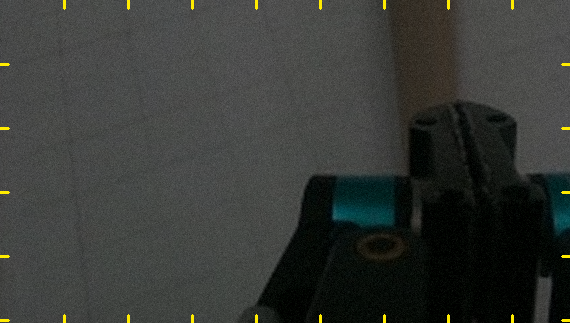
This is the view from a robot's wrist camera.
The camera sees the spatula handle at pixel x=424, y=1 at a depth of 7 in.
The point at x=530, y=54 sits 7 in from the camera.
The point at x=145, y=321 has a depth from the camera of 7 in.
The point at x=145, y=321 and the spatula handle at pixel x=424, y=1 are 5 in apart.
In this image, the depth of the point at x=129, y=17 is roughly 9 in.
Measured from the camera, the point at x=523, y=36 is 7 in away.
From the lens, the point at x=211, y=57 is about 8 in away.
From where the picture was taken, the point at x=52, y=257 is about 7 in away.
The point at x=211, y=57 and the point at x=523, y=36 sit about 4 in from each other.
